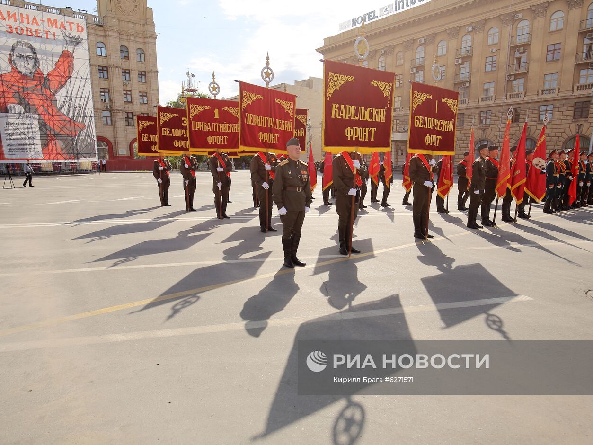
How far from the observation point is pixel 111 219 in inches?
430

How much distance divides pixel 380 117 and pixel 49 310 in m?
6.52

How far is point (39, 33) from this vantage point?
42.8 metres

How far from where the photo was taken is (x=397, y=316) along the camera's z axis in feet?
13.9

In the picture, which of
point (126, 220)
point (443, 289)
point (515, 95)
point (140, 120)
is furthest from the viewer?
point (515, 95)

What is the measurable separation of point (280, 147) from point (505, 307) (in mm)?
6777

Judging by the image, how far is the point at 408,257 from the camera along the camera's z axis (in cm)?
685

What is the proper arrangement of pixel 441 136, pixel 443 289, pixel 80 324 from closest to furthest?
pixel 80 324, pixel 443 289, pixel 441 136

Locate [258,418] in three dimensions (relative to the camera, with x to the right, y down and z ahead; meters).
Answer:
(-0.27, 1.38, 2.60)

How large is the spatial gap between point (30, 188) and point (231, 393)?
86.4 feet

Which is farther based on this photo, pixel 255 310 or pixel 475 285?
pixel 475 285

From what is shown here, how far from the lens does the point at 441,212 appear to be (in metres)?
12.7

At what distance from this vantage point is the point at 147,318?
4.18m

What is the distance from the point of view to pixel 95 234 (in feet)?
29.1

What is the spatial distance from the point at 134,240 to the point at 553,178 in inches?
516

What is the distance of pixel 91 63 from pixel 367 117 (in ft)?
180

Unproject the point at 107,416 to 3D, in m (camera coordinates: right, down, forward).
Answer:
(-1.33, 1.37, 2.62)

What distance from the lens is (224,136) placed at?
39.2 feet

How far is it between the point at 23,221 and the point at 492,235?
1266cm

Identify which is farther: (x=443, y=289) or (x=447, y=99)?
(x=447, y=99)

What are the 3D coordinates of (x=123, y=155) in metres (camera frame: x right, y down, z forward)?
(-24.30, -9.48, 52.17)

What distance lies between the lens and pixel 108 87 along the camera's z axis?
51.1 m

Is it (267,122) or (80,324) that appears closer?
(80,324)
